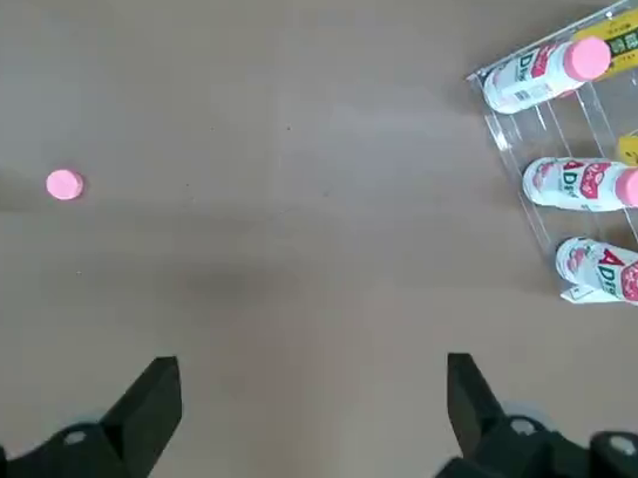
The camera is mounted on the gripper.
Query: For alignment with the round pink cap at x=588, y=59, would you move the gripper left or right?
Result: right
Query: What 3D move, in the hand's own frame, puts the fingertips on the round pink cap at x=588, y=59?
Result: 9.5 inches to the right, 6.1 inches up, 11.7 inches forward
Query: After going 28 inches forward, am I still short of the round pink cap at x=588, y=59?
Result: no
